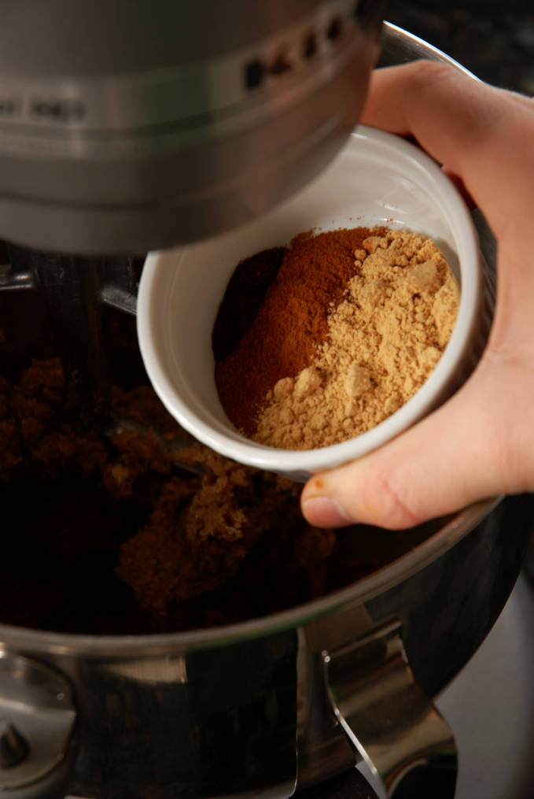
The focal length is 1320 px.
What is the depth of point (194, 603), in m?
0.369
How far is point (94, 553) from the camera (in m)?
0.383
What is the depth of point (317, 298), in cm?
31.7
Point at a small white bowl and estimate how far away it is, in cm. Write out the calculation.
Position in the image: (322, 205)
Opposite edges: (156, 390), (461, 198)
Apparent size = sqrt((461 - 156)^2 + (390 - 198)^2) = 360 px
Real size: about 8.7 cm
Distance = focal length * real size / apparent size = 1320 * 8.7 / 360 = 31.9 cm
